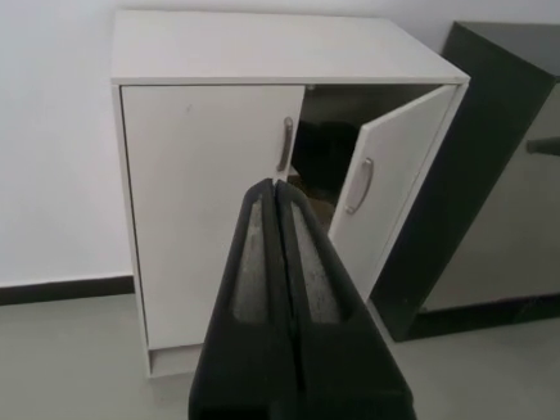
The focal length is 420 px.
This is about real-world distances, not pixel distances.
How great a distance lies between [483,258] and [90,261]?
0.818m

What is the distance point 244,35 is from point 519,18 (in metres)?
0.544

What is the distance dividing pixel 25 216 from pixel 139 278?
0.348 meters

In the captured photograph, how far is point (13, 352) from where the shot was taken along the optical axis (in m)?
0.842

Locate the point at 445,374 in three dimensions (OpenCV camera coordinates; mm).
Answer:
(374, 376, 1001)

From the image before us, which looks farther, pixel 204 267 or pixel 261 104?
pixel 204 267

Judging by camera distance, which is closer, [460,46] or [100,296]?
[460,46]

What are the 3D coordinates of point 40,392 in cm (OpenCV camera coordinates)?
(-48.0, 36.6, 79.9)

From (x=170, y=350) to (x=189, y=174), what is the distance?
0.520 m

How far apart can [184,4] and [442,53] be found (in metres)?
0.476

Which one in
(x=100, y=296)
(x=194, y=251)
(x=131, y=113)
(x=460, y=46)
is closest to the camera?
(x=131, y=113)

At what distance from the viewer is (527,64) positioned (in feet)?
2.121

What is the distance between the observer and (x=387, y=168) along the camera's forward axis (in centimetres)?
58.8

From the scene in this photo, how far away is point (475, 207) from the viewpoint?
76.3 centimetres

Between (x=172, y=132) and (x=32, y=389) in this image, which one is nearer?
(x=172, y=132)

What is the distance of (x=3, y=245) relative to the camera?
2.658ft

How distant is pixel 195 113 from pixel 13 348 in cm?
73.0

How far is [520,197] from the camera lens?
0.766 meters

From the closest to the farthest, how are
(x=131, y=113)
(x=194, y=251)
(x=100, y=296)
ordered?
(x=131, y=113), (x=194, y=251), (x=100, y=296)

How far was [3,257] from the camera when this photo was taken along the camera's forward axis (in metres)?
0.827

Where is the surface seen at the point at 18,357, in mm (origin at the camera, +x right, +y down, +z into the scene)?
(-550, 311, 836)

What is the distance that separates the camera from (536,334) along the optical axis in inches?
43.90

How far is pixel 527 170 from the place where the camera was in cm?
72.2
